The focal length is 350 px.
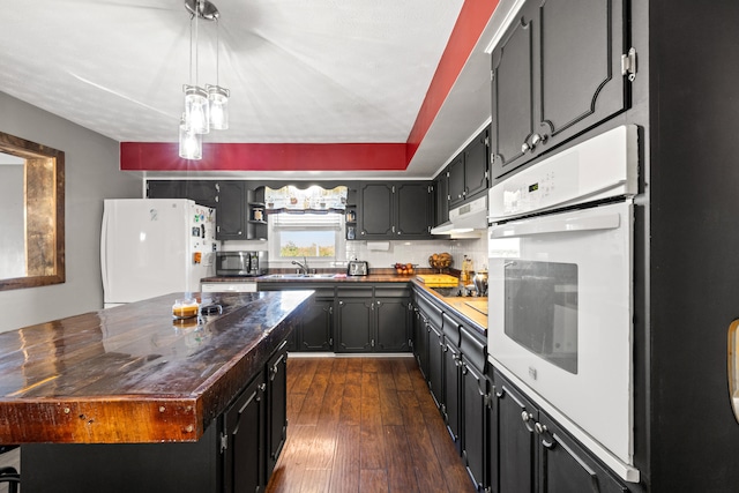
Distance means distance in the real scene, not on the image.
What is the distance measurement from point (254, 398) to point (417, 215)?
337 centimetres

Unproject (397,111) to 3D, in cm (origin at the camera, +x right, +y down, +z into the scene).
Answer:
(25, -118, 304)

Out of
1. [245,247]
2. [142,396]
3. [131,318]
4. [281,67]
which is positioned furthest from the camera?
[245,247]

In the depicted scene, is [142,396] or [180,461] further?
[180,461]

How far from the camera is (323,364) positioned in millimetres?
3902

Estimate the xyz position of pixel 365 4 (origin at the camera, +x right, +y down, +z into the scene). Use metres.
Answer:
(-0.02, -1.21, 1.73)

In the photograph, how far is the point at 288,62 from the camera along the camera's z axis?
2.29 m

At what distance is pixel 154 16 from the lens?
1871mm

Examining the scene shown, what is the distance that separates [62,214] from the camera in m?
3.24

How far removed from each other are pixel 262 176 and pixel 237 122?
976mm

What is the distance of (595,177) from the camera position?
0.84 meters

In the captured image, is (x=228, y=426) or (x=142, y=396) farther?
(x=228, y=426)

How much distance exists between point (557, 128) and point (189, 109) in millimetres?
1714

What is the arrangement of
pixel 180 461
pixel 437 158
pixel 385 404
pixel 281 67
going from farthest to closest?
pixel 437 158 → pixel 385 404 → pixel 281 67 → pixel 180 461

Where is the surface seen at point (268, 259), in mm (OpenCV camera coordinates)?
(-1404, 177, 4809)

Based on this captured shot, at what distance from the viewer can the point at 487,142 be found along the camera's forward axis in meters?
2.39

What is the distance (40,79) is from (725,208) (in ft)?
12.5

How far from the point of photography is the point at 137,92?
274 centimetres

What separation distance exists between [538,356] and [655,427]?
0.39 metres

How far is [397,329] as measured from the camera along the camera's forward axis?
408 cm

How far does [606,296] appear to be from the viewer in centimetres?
81

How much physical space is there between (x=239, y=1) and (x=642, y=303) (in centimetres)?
207

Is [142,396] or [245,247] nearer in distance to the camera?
[142,396]
